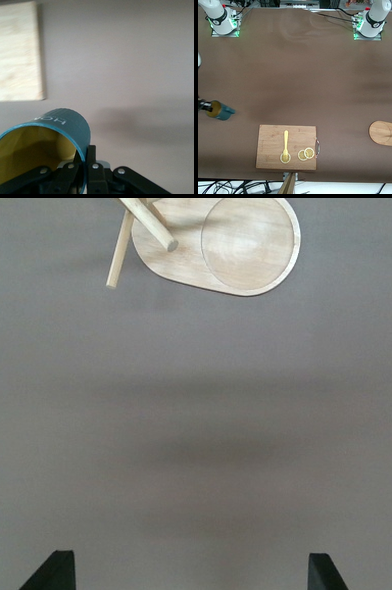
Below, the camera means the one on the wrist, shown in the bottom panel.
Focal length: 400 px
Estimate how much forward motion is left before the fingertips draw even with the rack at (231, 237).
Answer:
~365 millimeters
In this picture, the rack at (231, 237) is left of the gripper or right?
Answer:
right
